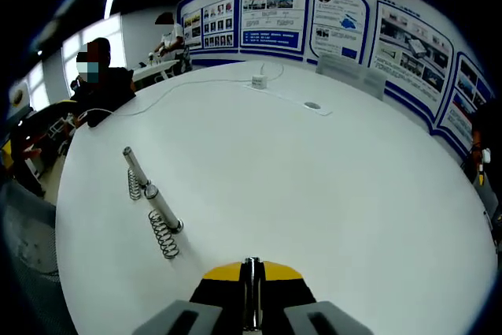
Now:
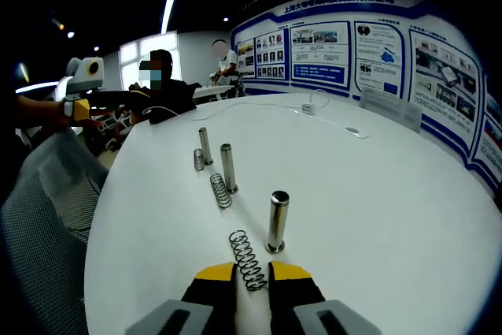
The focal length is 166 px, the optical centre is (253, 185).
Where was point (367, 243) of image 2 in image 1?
[340, 272]
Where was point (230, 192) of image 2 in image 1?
[175, 230]
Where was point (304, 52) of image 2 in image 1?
[256, 18]
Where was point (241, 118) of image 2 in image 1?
[181, 104]
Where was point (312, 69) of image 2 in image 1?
[263, 35]
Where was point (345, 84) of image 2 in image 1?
[298, 48]
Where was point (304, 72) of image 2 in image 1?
[255, 38]
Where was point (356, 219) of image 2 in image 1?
[328, 243]
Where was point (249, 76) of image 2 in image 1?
[195, 47]
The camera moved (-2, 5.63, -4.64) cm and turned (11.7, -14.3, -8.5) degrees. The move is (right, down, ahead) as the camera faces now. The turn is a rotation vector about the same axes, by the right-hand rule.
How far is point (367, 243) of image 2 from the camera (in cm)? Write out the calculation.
Match in image 1: (340, 272)
Lens distortion: too large to triangulate
Estimated depth ≈ 12.7 cm
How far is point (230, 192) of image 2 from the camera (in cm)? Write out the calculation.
Match in image 1: (175, 230)
Lens distortion: too large to triangulate
Estimated depth ≈ 19.4 cm
